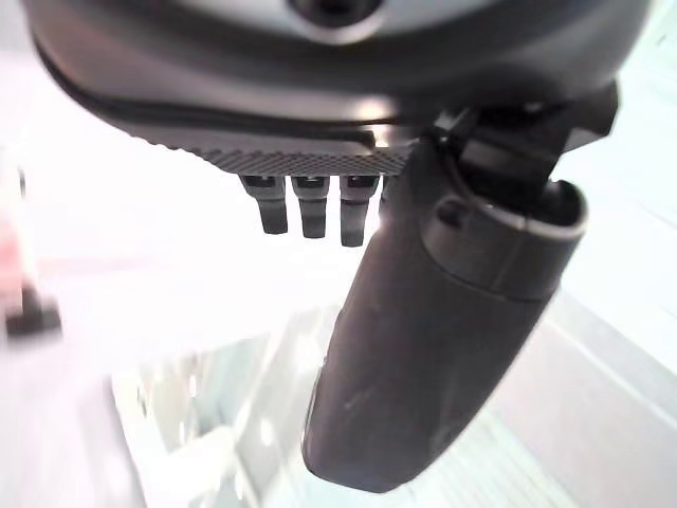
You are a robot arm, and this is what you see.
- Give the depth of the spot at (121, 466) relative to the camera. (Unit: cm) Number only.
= 36.3
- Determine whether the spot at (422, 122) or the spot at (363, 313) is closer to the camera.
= spot at (422, 122)
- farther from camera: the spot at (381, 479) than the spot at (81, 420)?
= No.
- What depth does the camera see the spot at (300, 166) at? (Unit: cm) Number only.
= 7.6
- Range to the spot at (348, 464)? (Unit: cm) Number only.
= 9.0
